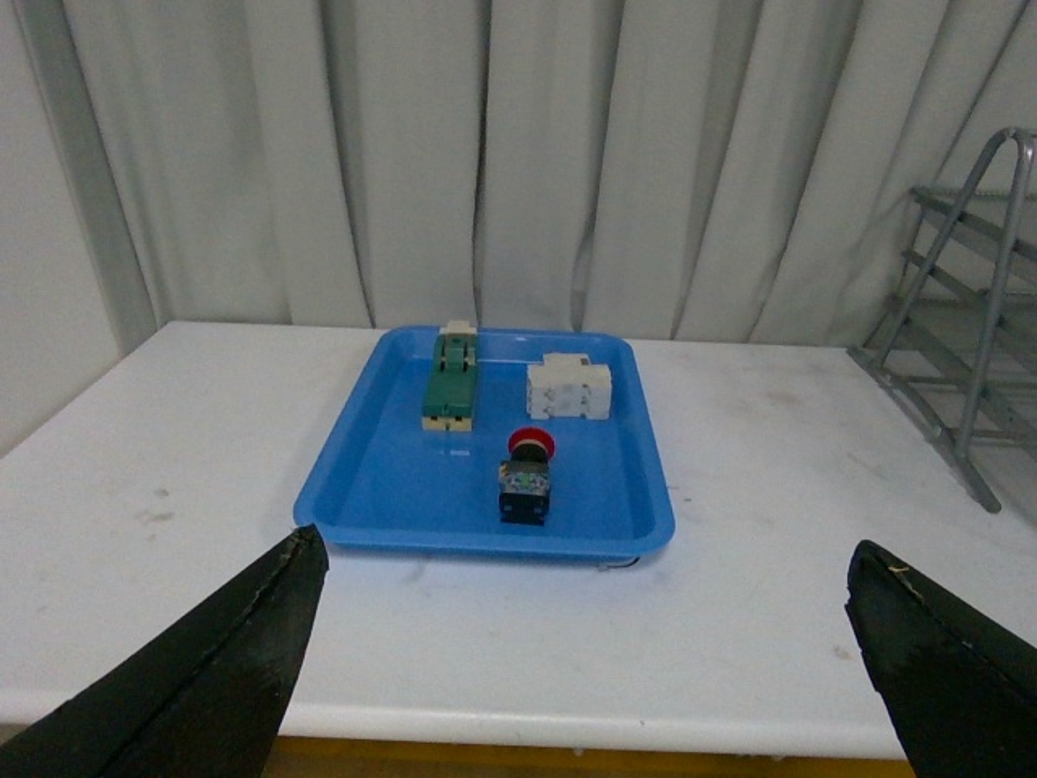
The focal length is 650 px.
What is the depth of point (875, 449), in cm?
57.9
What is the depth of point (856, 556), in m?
0.100
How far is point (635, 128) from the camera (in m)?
0.608
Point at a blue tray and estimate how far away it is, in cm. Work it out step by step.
Location: (391, 504)
Edge pixels: (331, 433), (658, 453)
Span in pixels = √((658 - 331)² + (453 - 433)²) = 328 px
Physical span ≈ 26.2 cm
Distance from the camera = focal length × physical span / span in pixels = 650 × 26.2 / 328 = 51.9 cm
